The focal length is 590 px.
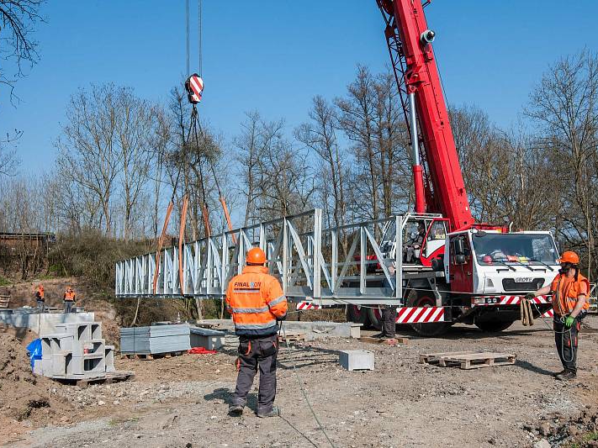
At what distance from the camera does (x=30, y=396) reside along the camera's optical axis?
7.01 metres

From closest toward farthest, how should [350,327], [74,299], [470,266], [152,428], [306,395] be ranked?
1. [152,428]
2. [306,395]
3. [470,266]
4. [350,327]
5. [74,299]

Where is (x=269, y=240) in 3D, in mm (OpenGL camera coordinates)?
(-567, -325, -11438)

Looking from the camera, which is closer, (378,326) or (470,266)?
(470,266)

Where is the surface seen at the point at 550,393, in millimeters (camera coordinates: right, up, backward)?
(3036, -2051, -7071)

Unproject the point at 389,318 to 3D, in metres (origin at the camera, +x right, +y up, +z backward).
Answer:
(2.02, -2.11, -13.08)

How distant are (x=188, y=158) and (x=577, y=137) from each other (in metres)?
20.8

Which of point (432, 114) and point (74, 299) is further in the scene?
point (74, 299)

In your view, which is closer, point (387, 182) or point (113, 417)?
point (113, 417)

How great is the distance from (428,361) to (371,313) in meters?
6.97

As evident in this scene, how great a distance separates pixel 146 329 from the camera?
41.6 feet

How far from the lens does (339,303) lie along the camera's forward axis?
8762 mm

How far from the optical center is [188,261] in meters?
13.2

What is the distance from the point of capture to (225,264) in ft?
38.2

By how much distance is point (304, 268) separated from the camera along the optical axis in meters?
9.23

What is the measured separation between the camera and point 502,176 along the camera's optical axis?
27811mm

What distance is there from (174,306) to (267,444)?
83.8 ft

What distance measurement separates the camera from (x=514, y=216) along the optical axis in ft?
90.0

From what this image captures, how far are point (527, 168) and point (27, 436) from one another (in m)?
27.2

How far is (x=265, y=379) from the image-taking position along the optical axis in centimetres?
595

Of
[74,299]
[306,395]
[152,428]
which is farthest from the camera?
[74,299]

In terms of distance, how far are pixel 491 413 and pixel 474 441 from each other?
1024 millimetres

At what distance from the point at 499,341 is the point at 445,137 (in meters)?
4.92
